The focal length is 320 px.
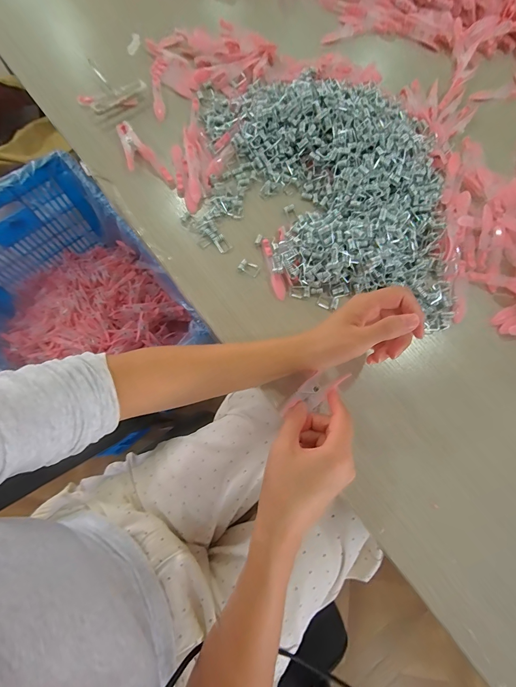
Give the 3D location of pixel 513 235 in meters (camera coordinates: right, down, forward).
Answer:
(0.301, -0.127, 0.379)

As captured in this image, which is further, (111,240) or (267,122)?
(111,240)

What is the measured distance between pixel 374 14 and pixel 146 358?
638 mm

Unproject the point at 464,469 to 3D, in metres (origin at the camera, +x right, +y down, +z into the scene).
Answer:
(0.206, 0.126, 0.321)

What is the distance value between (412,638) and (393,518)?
90.7 cm

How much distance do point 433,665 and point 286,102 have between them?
131.1cm

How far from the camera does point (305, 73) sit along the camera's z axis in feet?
1.441

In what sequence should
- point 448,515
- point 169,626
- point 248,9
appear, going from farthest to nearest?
point 248,9, point 169,626, point 448,515

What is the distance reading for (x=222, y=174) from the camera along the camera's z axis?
0.418 m

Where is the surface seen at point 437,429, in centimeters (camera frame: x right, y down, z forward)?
(18.7, 9.0, 33.4)

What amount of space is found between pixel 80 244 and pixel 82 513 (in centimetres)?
98.5

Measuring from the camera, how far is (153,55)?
18.90 inches

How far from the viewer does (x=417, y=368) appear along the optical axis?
0.347 meters

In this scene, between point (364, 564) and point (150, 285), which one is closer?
point (364, 564)

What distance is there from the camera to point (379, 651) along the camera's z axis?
2.861 feet

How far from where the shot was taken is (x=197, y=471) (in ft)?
1.329

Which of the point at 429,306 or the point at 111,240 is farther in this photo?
the point at 111,240

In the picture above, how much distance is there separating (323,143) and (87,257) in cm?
90.2

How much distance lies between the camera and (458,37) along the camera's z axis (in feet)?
1.583

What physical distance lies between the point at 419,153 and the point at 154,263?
0.608 metres

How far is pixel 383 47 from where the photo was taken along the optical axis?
496 millimetres

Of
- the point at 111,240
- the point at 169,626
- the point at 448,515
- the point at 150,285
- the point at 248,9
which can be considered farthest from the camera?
the point at 111,240

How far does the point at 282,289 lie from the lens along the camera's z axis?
14.74 inches
